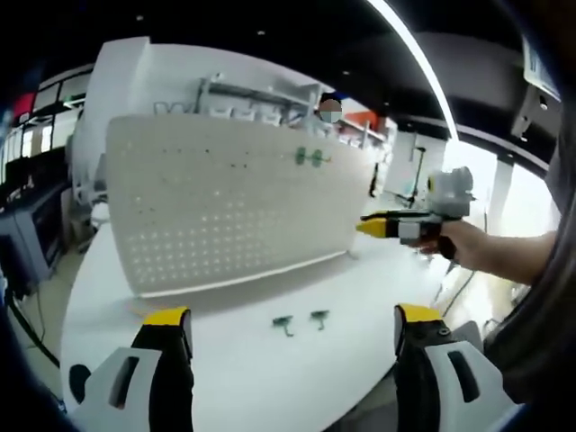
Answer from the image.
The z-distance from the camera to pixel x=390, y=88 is 264 cm.
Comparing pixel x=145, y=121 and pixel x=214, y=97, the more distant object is pixel x=214, y=97.
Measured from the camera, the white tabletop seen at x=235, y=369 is 24 cm away.
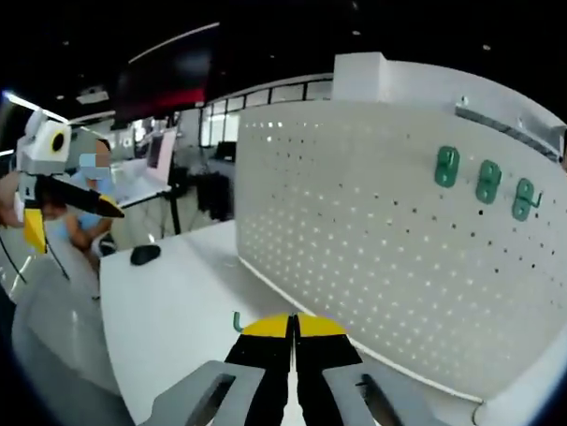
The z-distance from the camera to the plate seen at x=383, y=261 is 23 cm.
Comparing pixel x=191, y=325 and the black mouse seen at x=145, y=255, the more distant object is the black mouse seen at x=145, y=255.
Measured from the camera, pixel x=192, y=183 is 377 cm away.
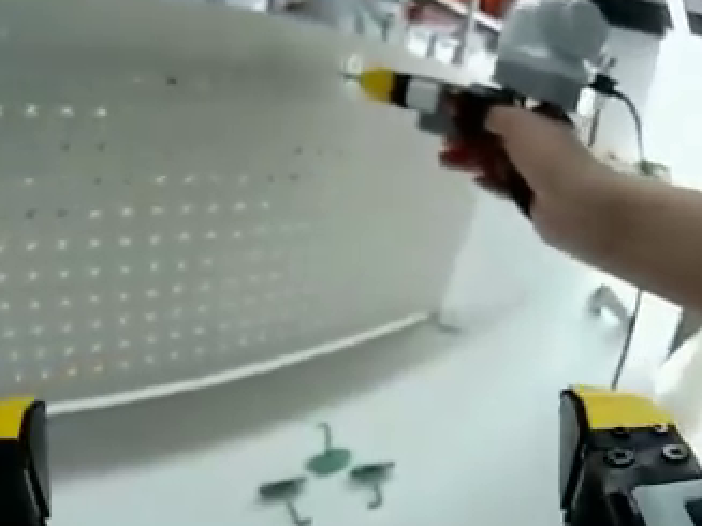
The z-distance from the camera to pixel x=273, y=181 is 40 cm.
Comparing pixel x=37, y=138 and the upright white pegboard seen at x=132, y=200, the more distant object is the upright white pegboard seen at x=132, y=200.
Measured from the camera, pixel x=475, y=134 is 30 cm away.
